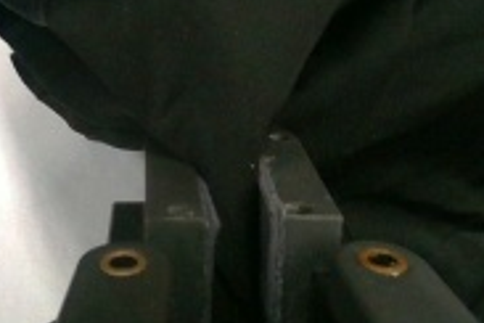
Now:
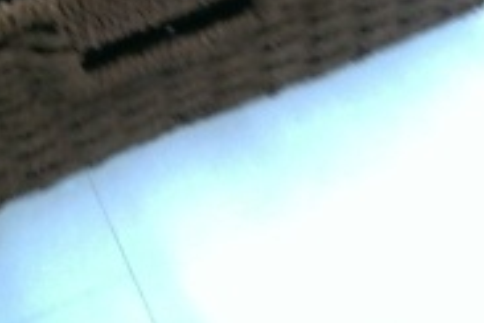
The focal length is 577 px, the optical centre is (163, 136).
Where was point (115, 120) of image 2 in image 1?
out of view
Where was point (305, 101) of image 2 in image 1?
out of view
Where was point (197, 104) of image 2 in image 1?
out of view
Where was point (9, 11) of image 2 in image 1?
out of view
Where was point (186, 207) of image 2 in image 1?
out of view
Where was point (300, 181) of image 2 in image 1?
out of view
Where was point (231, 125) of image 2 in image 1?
out of view
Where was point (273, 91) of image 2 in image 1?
out of view
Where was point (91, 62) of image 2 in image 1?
out of view
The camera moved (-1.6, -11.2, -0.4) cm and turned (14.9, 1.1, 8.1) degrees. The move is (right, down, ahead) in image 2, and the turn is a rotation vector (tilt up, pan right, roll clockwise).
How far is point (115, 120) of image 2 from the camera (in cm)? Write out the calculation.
Match in image 1: out of view, so can't triangulate
Depth ≈ 26.5 cm
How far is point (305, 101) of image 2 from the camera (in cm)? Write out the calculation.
Match in image 1: out of view, so can't triangulate
Depth ≈ 29.5 cm
